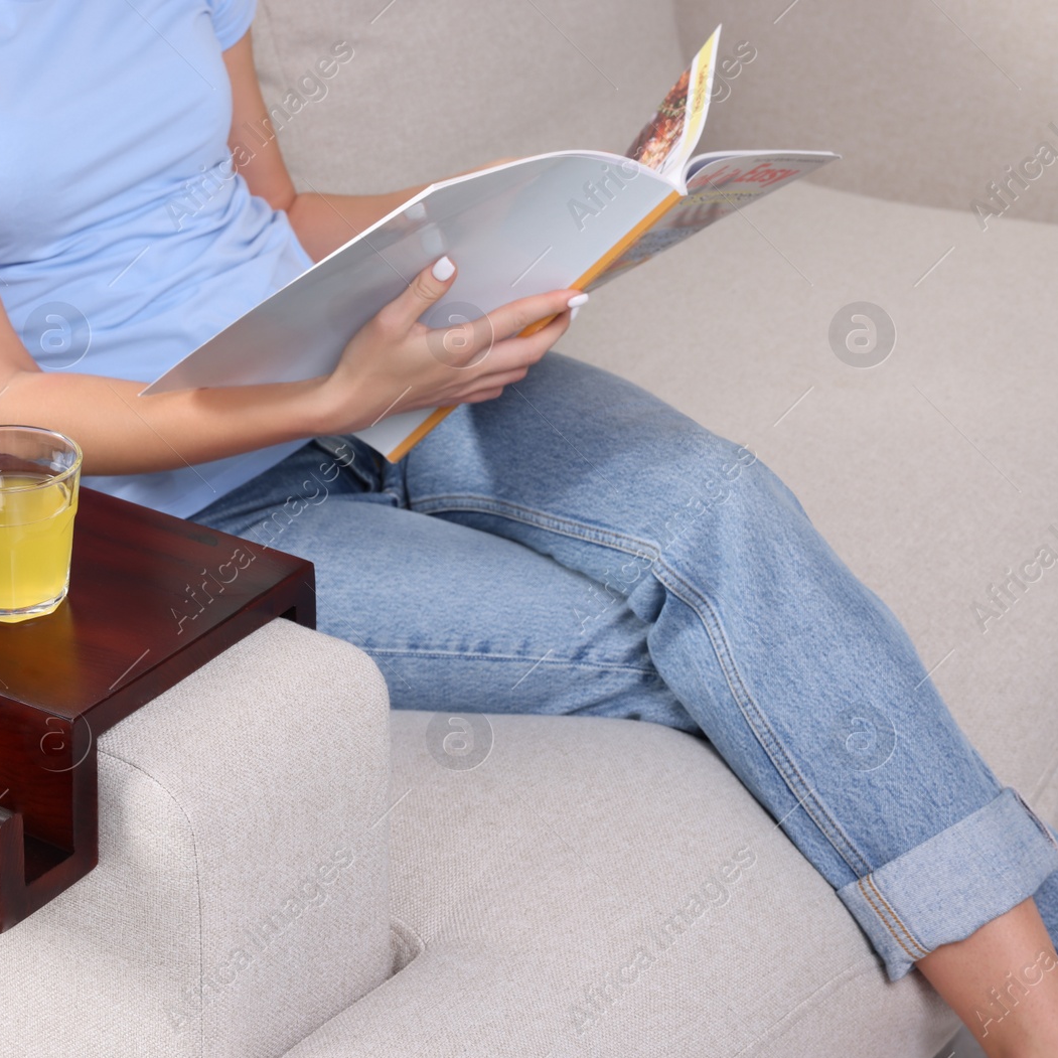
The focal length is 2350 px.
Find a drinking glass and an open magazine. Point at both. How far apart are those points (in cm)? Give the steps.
Drinking glass: at (6, 517), depth ≈ 102.5 cm
Open magazine: at (499, 244), depth ≈ 121.0 cm
Offset across the image ≈ 27.4 cm
Depth offset = 121.0 − 102.5 = 18.5 cm
Straight-line distance = √(offset across the image² + depth offset²) = √(27.4² + 18.5²) = 33.1 cm
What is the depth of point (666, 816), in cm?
124.9
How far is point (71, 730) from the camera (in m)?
0.996
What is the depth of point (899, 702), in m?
1.243
